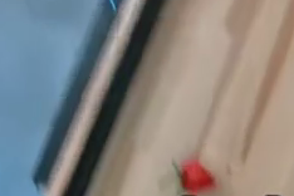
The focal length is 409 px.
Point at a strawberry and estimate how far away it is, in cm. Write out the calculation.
Location: (195, 175)
Edges: (190, 159), (200, 192)
Span in pixels = √((200 - 190)² + (192 - 159)²) = 34 px
Actual span ≈ 3.4 cm
Depth = focal length × actual span / span in pixels = 409 × 3.4 / 34 = 40.9 cm
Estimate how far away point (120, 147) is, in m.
0.437
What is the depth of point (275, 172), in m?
0.399
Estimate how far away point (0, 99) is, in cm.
148.2
